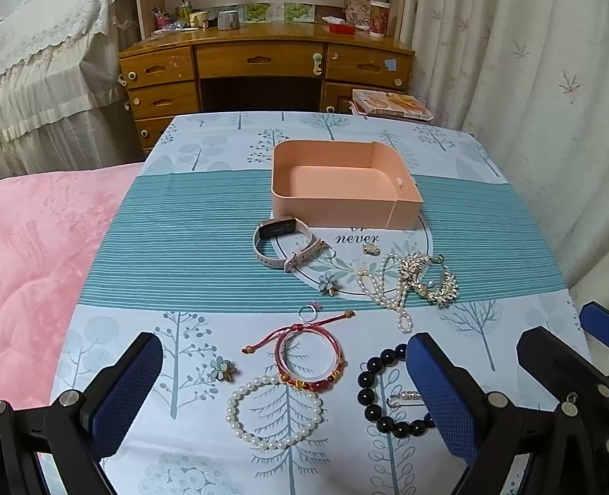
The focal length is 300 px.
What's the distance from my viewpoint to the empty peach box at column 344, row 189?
405 millimetres
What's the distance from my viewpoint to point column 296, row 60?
955 millimetres
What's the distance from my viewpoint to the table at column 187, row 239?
332 millimetres
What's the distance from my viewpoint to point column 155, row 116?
1094 millimetres
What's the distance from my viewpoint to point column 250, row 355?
251 millimetres
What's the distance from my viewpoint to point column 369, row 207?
333 millimetres
